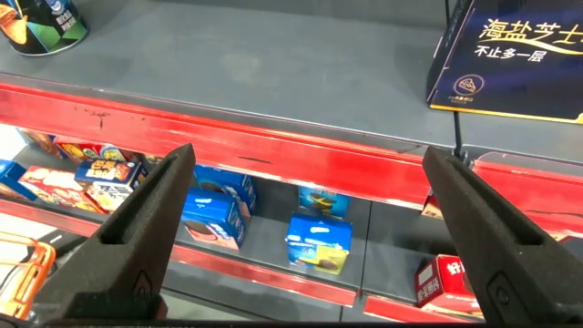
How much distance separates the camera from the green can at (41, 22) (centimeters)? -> approx. 26.1 centimeters
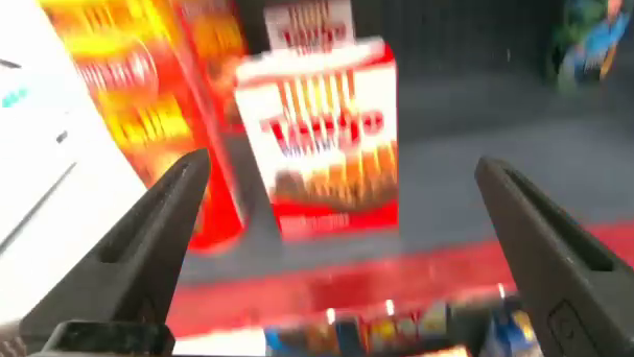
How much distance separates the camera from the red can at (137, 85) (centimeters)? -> approx. 21.9 centimeters
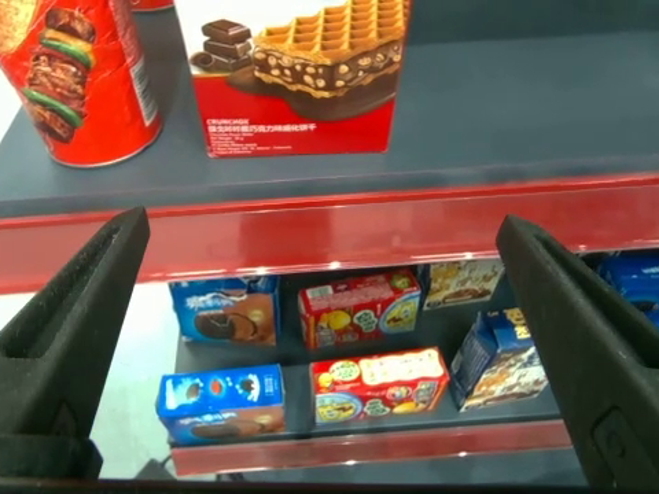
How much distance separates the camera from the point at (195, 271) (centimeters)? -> approx. 23.8 centimeters
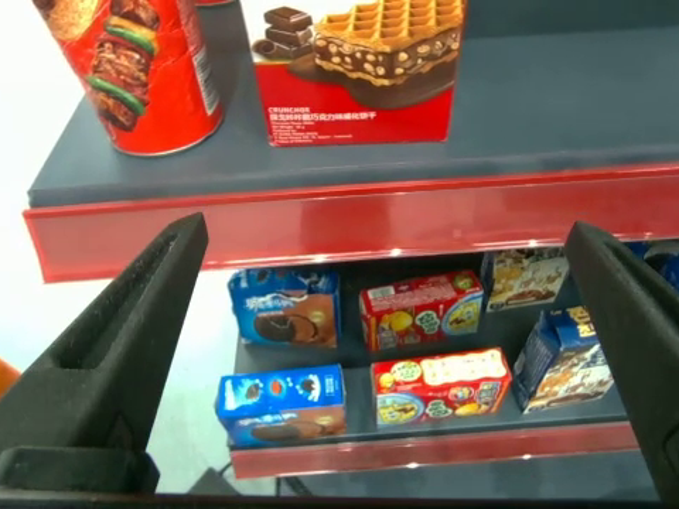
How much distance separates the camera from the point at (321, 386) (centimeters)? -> approx. 50.7 centimeters
